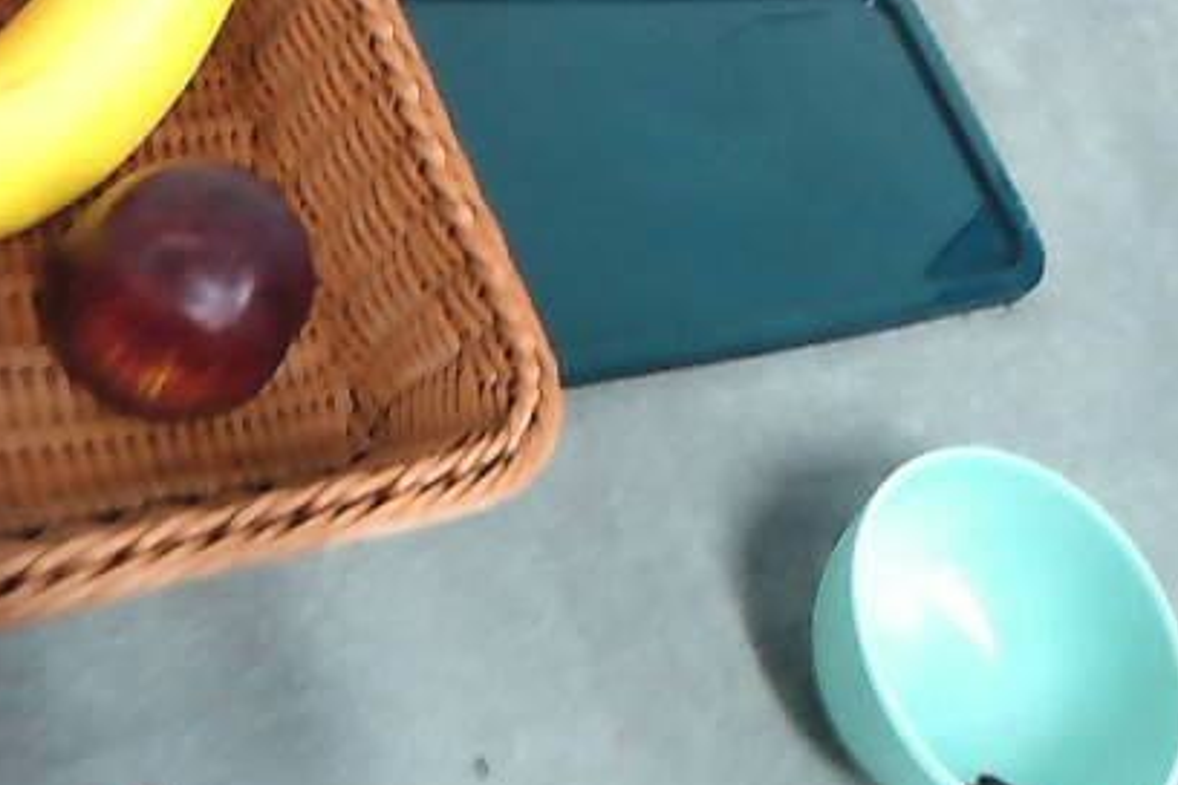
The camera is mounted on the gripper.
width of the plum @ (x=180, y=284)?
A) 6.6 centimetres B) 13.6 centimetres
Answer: A)
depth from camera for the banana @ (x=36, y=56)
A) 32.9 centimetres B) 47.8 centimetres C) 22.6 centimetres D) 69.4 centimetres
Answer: A)
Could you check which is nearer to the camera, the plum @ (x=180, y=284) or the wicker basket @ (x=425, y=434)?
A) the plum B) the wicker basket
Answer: A)
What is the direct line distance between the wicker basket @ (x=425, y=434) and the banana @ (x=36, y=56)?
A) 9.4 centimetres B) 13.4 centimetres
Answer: B)
